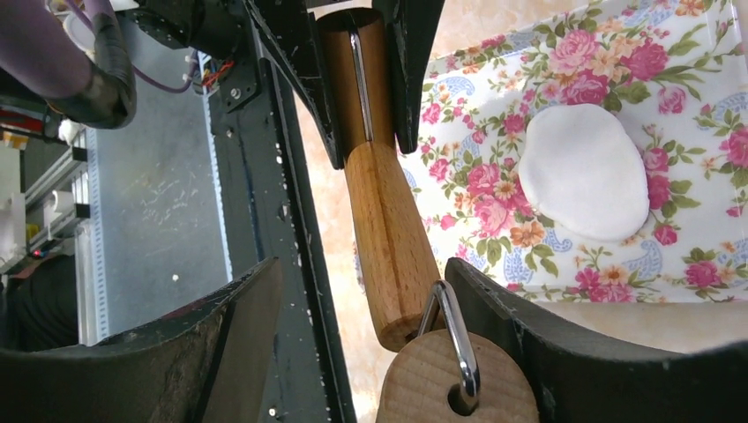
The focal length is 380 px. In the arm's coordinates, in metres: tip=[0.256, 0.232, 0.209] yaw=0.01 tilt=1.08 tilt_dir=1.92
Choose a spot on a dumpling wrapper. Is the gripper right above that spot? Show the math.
Dumpling wrapper: pixel (583, 176)
Going straight down, the gripper lands at: (490, 262)
Offset right in the picture ≈ 0.071 m
Offset up in the picture ≈ 0.060 m
Picture right, in the arm's axes = (cos(yaw), sin(yaw)) = (cos(0.01), sin(0.01)) = (1.000, 0.010)
Picture up, in the arm's axes = (-sin(yaw), cos(yaw)) = (-0.010, 1.000)
Move = offset right × picture right + offset up × picture up = 0.071 × (1.000, 0.010) + 0.060 × (-0.010, 1.000) = (0.070, 0.061) m
New position = tip + move = (0.256, 0.232) + (0.070, 0.061) = (0.326, 0.293) m
Length of the move = √(0.070² + 0.061²) = 0.093 m
Lined up (within 0.02 m)? 0.093 ≥ 0.02, so no
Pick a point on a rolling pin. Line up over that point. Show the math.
Rolling pin: pixel (398, 263)
Going straight down, the gripper lands at: (490, 262)
Offset right in the picture ≈ 0.023 m, after correcting for the viewing angle (in raw pixels, the point is left of the landing spot)
Offset up in the picture ≈ 0.002 m
Picture right, in the arm's axes = (cos(yaw), sin(yaw)) = (cos(0.01), sin(0.01)) = (1.000, 0.010)
Picture up, in the arm's axes = (-sin(yaw), cos(yaw)) = (-0.010, 1.000)
Move = offset right × picture right + offset up × picture up = 0.023 × (1.000, 0.010) + 0.002 × (-0.010, 1.000) = (0.023, 0.002) m
New position = tip + move = (0.256, 0.232) + (0.023, 0.002) = (0.279, 0.234) m
Length of the move = √(0.023² + 0.002²) = 0.023 m
Already lined up (within 0.02 m)? 0.023 ≥ 0.02, so no
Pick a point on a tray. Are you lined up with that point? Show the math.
Tray: pixel (642, 57)
Going straight down, the gripper lands at: (490, 262)
Offset right in the picture ≈ 0.112 m
Offset up in the picture ≈ 0.145 m
Picture right, in the arm's axes = (cos(yaw), sin(yaw)) = (cos(0.01), sin(0.01)) = (1.000, 0.010)
Picture up, in the arm's axes = (-sin(yaw), cos(yaw)) = (-0.010, 1.000)
Move = offset right × picture right + offset up × picture up = 0.112 × (1.000, 0.010) + 0.145 × (-0.010, 1.000) = (0.111, 0.146) m
New position = tip + move = (0.256, 0.232) + (0.111, 0.146) = (0.367, 0.378) m
Length of the move = √(0.111² + 0.146²) = 0.183 m
Lined up (within 0.02 m)? 0.183 ≥ 0.02, so no
